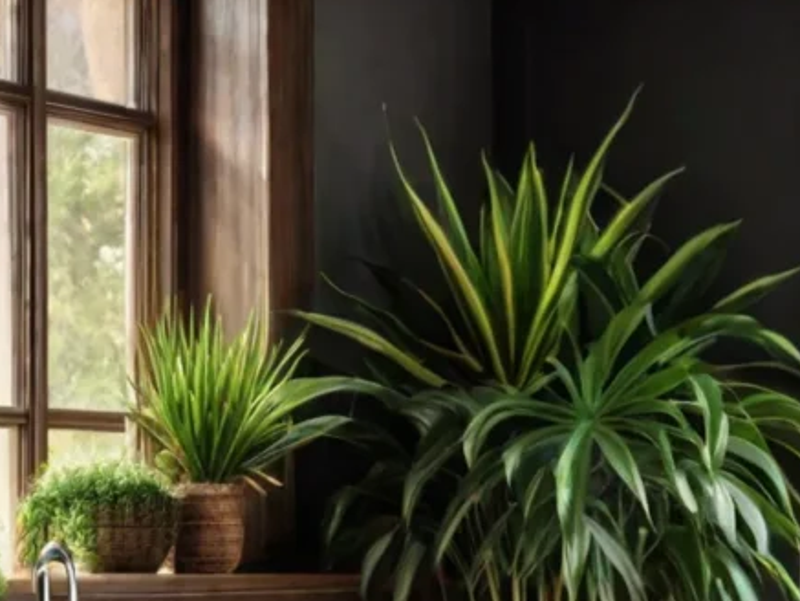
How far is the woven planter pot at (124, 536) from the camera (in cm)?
408.2
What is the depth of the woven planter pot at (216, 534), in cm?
427.3
